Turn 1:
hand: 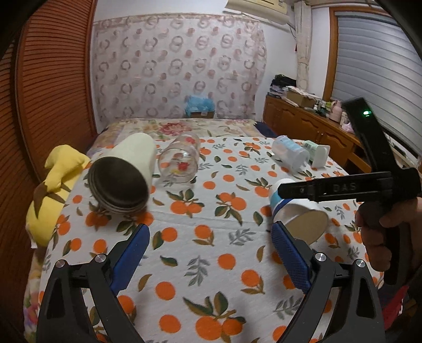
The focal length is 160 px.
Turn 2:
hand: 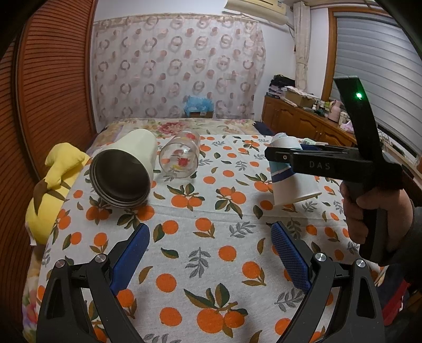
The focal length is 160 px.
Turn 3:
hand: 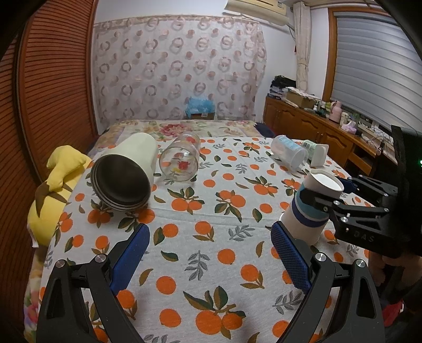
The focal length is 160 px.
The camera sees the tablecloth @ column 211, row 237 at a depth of 19.6 cm.
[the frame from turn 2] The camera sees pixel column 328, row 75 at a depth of 129.6 cm.
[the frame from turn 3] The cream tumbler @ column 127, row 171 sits 24.8 cm from the camera.
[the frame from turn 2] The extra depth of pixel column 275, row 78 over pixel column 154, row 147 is 162.7 cm.
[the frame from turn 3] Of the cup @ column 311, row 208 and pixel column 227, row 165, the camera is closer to the cup @ column 311, row 208.
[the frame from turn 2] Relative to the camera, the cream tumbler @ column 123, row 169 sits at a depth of 24.2 cm.
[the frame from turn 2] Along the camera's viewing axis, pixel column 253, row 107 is 222.4 cm out.
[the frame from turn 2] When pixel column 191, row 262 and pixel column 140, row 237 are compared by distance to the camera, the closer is pixel column 140, row 237.
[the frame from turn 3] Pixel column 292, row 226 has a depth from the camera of 17.9 cm.
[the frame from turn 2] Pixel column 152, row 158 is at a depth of 23.6 cm.
